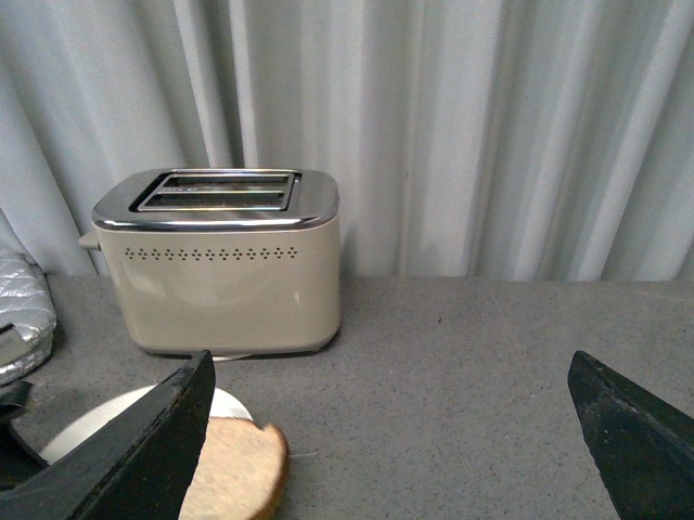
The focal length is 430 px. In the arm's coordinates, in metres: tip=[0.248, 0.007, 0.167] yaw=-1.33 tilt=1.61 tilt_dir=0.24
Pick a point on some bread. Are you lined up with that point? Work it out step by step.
Bread: pixel (233, 470)
Going straight down, the gripper lands: below the picture
Gap right in the picture ≈ -0.103 m
Gap up in the picture ≈ 0.144 m
Picture right, in the arm's axes = (cos(yaw), sin(yaw)) = (cos(-1.33), sin(-1.33)) = (0.238, -0.971)
Picture up, in the arm's axes = (-sin(yaw), cos(yaw)) = (0.971, 0.238)
Move = gap right × picture right + gap up × picture up = -0.103 × (0.238, -0.971) + 0.144 × (0.971, 0.238) = (0.115, 0.134) m
Target = tip + move = (0.248, 0.007) + (0.115, 0.134) = (0.363, 0.141) m
Distance to move = √(0.115² + 0.134²) = 0.177 m
Lined up (within 0.02 m)? 0.177 ≥ 0.02, so no
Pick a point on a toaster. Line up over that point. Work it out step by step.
Toaster: pixel (222, 261)
Going straight down, the gripper lands: below the picture
Gap right in the picture ≈ -0.136 m
Gap up in the picture ≈ 0.302 m
Picture right, in the arm's axes = (cos(yaw), sin(yaw)) = (cos(-1.33), sin(-1.33)) = (0.238, -0.971)
Picture up, in the arm's axes = (-sin(yaw), cos(yaw)) = (0.971, 0.238)
Move = gap right × picture right + gap up × picture up = -0.136 × (0.238, -0.971) + 0.302 × (0.971, 0.238) = (0.261, 0.204) m
Target = tip + move = (0.248, 0.007) + (0.261, 0.204) = (0.509, 0.211) m
Distance to move = √(0.261² + 0.204²) = 0.331 m
Lined up to begin with (within 0.02 m)? 0.331 ≥ 0.02, so no
